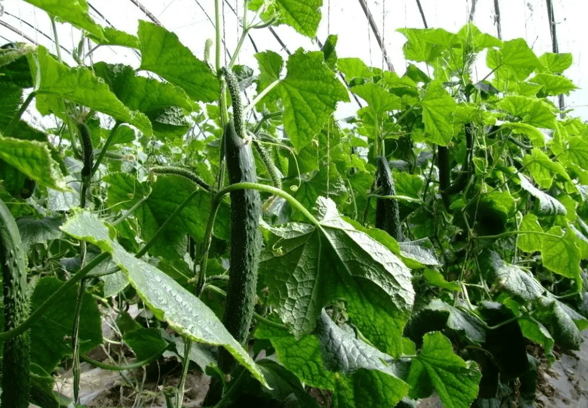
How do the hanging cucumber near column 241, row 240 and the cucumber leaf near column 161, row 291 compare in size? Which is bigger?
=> the hanging cucumber
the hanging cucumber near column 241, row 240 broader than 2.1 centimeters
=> yes
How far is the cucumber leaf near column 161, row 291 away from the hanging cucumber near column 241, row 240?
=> 20.7 centimeters
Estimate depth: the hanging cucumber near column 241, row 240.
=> 73.8 centimeters
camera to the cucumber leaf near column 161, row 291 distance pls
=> 53.9 centimeters
